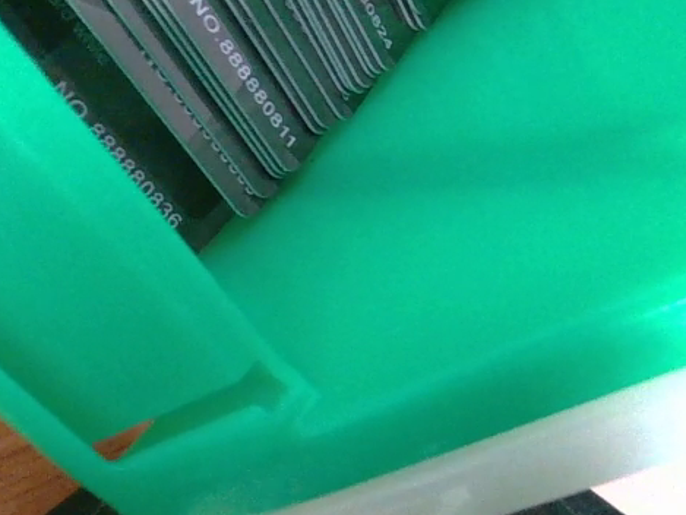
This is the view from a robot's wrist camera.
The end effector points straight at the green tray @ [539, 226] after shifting 2 cm right and 5 cm up.
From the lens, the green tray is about 5 cm away.
